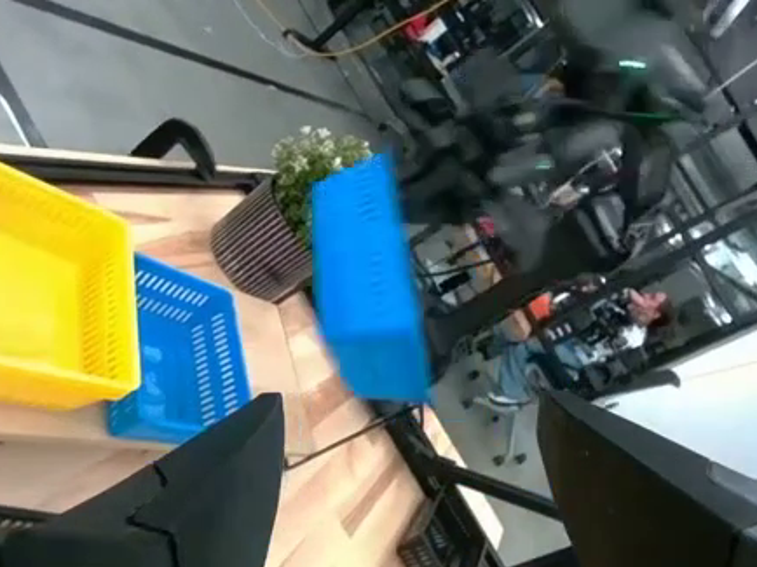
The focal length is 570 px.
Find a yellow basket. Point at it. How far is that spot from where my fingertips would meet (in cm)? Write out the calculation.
Where the fingertips would meet: at (412, 418), depth ≈ 11.0 cm
Yellow basket: at (34, 313), depth ≈ 40.2 cm
Ahead = object depth − fingertip depth = 40.2 − 11.0 = 29.2 cm
Right of the fingertips ≈ -24.3 cm
Down from the fingertips ≈ -2.4 cm
Total distance = √(ahead² + right² + down²) = √(29.2² + (-24.3)² + (-2.4)²) = 38.1 cm
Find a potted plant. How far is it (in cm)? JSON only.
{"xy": [262, 234], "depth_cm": 69.5}
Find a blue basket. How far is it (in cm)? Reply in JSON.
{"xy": [192, 389], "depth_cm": 51.6}
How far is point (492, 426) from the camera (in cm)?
354.6
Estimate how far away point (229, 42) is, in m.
3.320
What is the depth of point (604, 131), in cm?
41.5
